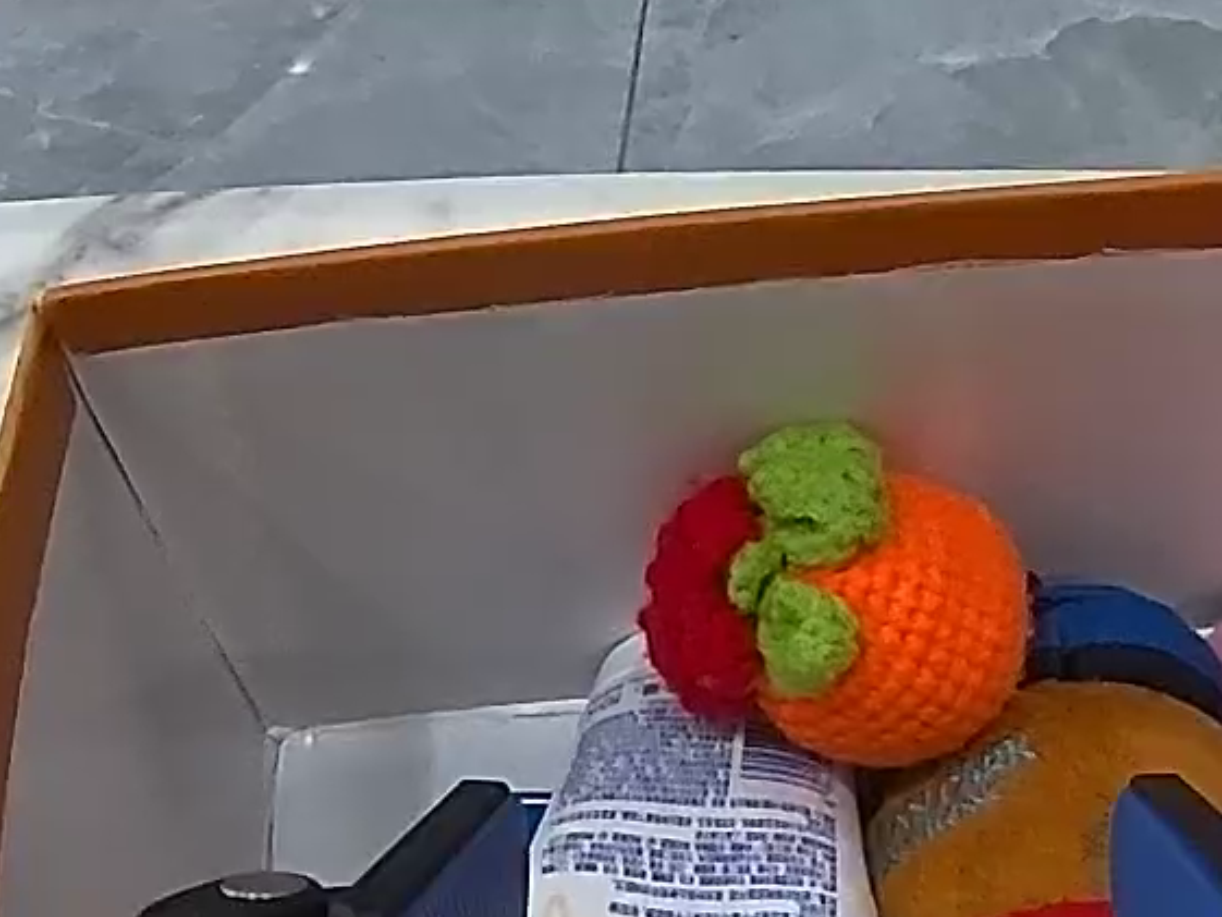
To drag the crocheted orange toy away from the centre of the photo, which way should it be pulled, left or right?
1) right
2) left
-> 1
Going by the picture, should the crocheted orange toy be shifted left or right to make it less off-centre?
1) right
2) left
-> 2
